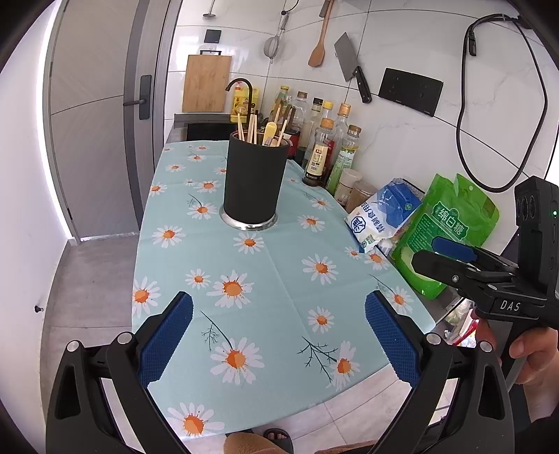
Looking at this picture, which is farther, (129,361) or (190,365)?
(190,365)

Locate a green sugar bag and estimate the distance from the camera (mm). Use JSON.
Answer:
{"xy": [450, 230], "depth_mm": 307}

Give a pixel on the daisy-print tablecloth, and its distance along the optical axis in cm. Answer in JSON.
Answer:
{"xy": [279, 280], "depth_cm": 33.0}

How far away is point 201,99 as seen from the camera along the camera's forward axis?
101.9 cm

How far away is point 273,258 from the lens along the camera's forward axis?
0.364m

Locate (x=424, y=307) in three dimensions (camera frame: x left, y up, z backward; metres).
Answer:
(-0.276, -0.141, -0.330)

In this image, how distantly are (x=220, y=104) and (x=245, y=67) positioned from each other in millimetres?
279

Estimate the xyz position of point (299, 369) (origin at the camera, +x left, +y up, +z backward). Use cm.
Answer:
(-2.3, -16.4, -22.3)

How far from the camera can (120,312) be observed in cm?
97.3

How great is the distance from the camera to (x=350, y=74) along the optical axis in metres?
0.492

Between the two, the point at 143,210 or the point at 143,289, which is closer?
the point at 143,289

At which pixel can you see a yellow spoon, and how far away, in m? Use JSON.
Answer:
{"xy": [270, 132], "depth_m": 0.308}

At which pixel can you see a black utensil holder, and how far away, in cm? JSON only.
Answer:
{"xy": [254, 182], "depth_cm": 35.4}

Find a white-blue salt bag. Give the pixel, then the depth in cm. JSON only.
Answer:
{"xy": [383, 214], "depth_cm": 43.2}

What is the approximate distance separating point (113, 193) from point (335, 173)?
1469 mm

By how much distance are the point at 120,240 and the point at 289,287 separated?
1.684 m

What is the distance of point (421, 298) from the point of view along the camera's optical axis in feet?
1.145

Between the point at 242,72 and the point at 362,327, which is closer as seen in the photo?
the point at 362,327

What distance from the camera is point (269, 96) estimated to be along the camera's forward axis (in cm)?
107.2

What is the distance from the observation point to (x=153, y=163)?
3.884ft

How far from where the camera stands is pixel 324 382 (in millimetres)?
212

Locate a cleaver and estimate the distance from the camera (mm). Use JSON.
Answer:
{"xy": [350, 66], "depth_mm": 477}

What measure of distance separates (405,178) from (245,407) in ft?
1.697
